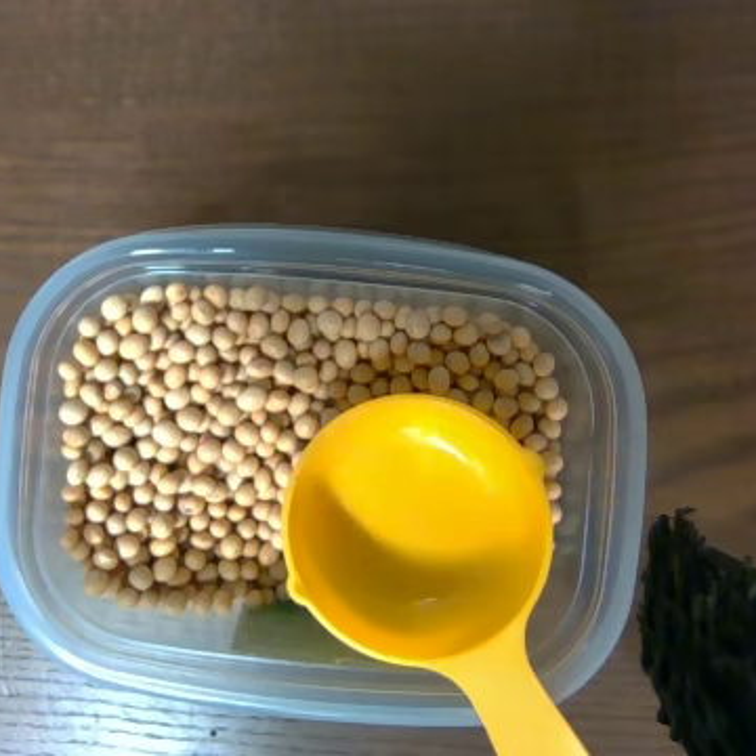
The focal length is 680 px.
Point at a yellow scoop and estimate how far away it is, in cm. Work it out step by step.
Position in the image: (418, 513)
Edge pixels: (300, 602), (549, 565)
Span in pixels = √((549 − 300)² + (602 − 565)²) = 252 px
True span ≈ 6.0 cm
Distance = focal length × true span ÷ span in pixels = 680 × 6.0 ÷ 252 = 16.2 cm
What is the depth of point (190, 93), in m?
0.24
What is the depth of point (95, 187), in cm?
24.5
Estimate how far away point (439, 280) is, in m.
0.17
